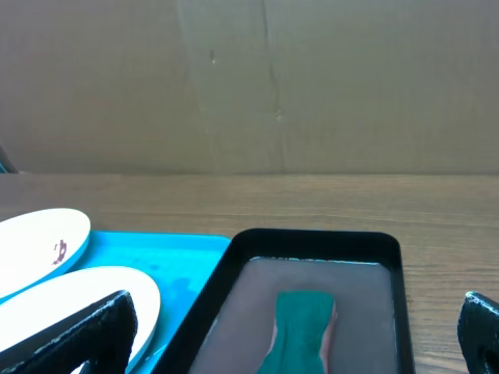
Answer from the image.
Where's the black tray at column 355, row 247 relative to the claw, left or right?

right

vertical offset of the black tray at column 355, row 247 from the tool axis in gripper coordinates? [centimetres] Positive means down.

15.3

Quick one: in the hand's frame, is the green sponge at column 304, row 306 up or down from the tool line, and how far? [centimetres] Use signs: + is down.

15.2

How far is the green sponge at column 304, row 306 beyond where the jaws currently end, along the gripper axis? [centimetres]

15.6

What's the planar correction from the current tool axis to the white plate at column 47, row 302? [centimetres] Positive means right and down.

[-26.9, 19.4]

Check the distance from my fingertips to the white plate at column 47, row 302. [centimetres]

38.8

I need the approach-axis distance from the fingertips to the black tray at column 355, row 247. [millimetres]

249

